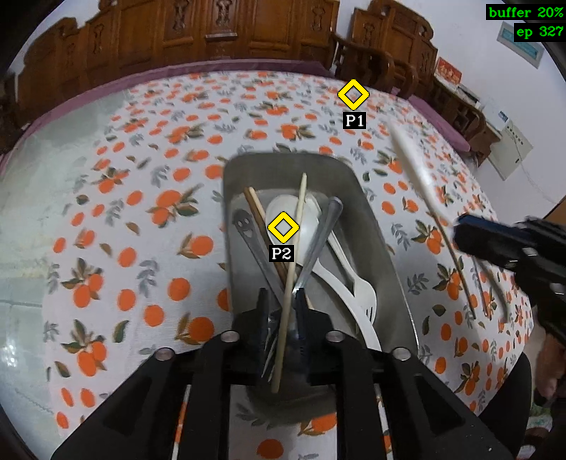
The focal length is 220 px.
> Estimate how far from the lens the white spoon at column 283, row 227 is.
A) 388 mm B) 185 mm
B
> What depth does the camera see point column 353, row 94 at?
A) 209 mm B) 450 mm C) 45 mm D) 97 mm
B
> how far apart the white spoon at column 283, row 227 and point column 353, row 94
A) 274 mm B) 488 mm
B
